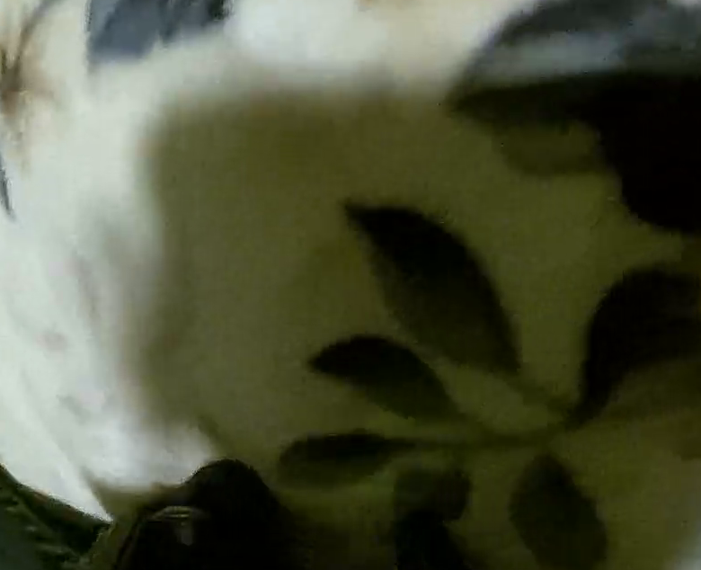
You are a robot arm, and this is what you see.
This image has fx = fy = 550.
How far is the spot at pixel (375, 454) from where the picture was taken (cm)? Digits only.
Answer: 10.3
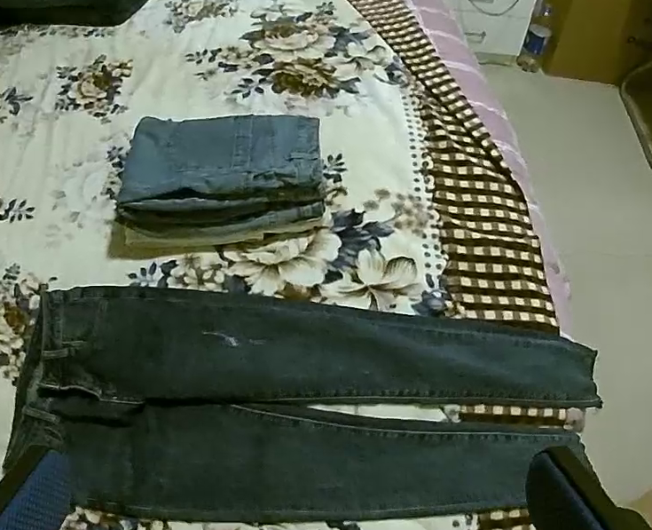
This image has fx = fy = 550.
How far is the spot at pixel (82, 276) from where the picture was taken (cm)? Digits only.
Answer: 80.5
